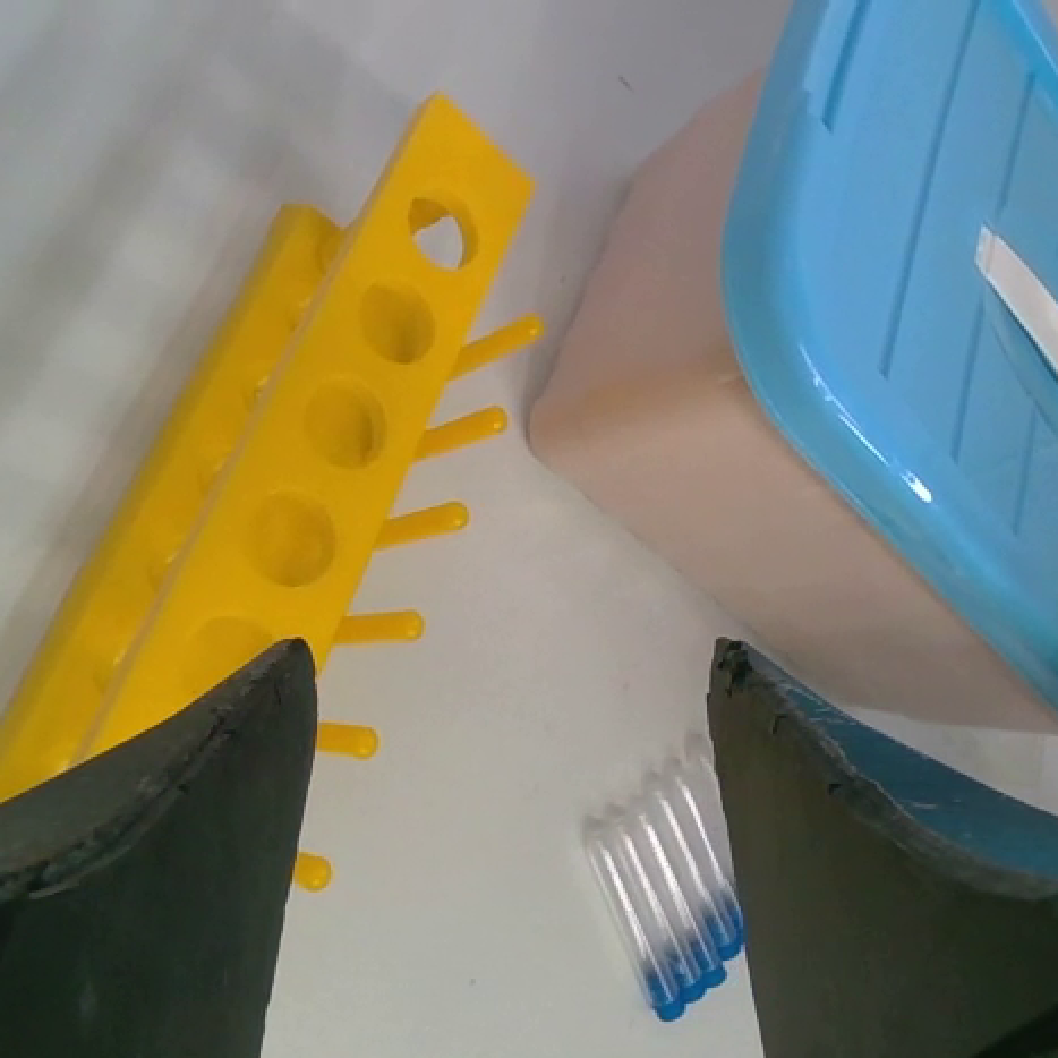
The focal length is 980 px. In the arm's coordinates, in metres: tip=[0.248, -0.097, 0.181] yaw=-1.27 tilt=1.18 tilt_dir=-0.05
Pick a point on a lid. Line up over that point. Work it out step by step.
Lid: at (986, 356)
Where the gripper would land: (135, 689)
Offset right in the picture: about 0.222 m
Offset up in the picture: about 0.108 m
Picture right, in the arm's axes = (cos(yaw), sin(yaw)) = (cos(-1.27), sin(-1.27)) = (0.296, -0.955)
Picture up, in the arm's axes = (-sin(yaw), cos(yaw)) = (0.955, 0.296)
Move = offset right * picture right + offset up * picture up = 0.222 * (0.296, -0.955) + 0.108 * (0.955, 0.296) = (0.169, -0.180) m
New position = tip + move = (0.248, -0.097) + (0.169, -0.180) = (0.417, -0.277) m
Length of the move = sqrt(0.169^2 + (-0.180)^2) = 0.247 m
Lined up before the move (within 0.02 m)? 0.247 >= 0.02, so no
